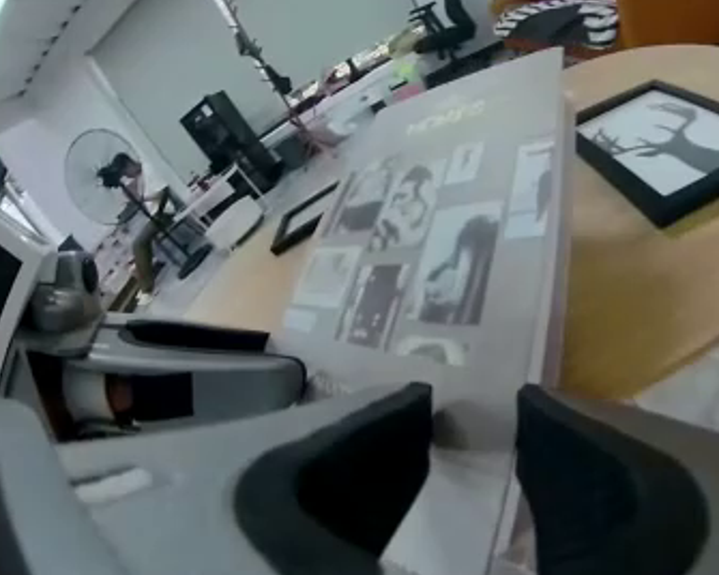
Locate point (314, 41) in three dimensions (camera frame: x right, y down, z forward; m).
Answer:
(-0.646, -2.513, 2.972)

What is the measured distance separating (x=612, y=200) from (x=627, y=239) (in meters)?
0.045

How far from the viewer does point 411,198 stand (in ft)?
0.495

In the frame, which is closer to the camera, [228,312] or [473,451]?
[473,451]

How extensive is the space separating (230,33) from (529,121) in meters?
4.137

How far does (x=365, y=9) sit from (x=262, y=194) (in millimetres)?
2174

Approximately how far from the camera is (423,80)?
9.034 ft

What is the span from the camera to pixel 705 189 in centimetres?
13.2

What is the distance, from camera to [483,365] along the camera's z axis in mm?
108

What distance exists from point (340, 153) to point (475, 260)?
292.4 cm

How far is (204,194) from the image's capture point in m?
2.235

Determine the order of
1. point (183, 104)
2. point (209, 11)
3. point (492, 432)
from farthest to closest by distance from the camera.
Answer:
point (183, 104)
point (209, 11)
point (492, 432)

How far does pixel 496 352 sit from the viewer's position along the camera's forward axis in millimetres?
106

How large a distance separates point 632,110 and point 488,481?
1.223ft

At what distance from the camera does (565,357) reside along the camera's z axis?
16.4 centimetres

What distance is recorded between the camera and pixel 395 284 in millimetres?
142

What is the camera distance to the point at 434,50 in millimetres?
2423

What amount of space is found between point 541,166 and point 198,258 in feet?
10.851

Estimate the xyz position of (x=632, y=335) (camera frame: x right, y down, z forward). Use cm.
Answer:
(14.6, 3.4, 14.0)

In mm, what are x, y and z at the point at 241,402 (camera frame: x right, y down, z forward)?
(-55, 52, 155)

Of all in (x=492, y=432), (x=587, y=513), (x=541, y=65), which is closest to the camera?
(x=587, y=513)

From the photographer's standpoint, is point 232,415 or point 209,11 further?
point 209,11
